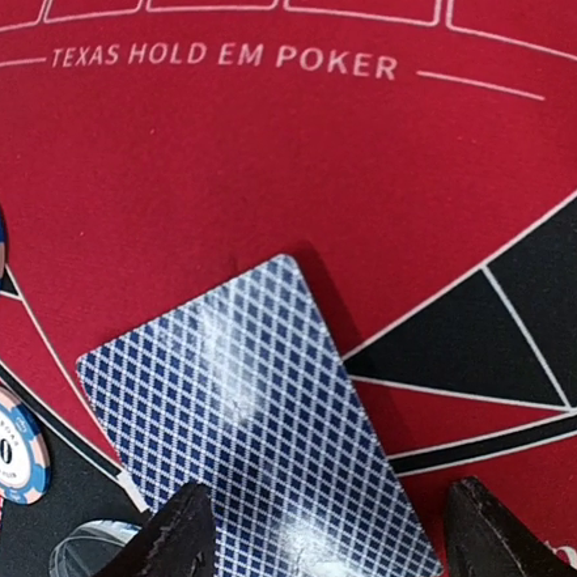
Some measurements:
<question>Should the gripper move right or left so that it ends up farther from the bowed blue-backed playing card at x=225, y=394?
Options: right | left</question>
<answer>right</answer>
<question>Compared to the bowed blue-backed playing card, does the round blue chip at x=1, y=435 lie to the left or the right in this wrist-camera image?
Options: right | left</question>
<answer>left</answer>
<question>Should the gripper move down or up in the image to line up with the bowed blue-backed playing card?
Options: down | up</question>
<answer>up</answer>
